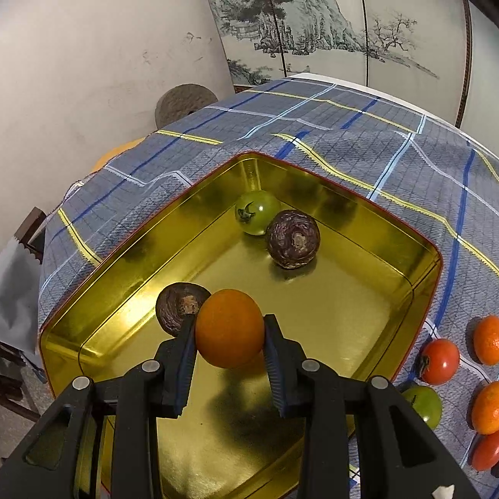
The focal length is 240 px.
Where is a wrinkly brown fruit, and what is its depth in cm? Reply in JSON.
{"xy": [178, 307], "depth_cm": 14.5}
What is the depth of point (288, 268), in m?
0.17
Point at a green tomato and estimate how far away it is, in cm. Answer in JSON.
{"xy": [255, 211], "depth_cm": 17.0}
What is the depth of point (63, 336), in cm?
14.8
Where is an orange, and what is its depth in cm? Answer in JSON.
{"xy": [229, 328], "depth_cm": 10.0}
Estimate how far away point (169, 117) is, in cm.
126.7
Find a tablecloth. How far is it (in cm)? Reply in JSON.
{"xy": [364, 154], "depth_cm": 21.1}
